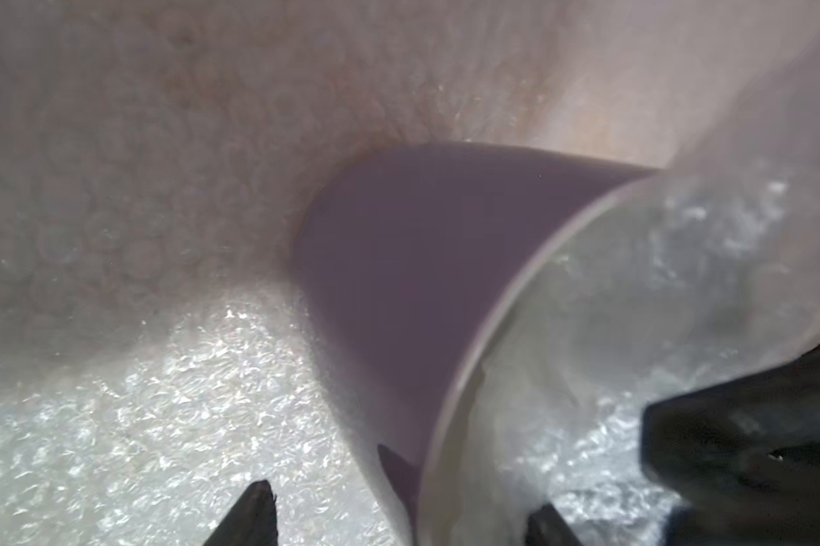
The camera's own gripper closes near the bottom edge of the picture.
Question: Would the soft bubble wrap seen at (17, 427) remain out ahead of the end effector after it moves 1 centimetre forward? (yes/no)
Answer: yes

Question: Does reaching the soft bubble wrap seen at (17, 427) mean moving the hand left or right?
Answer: left

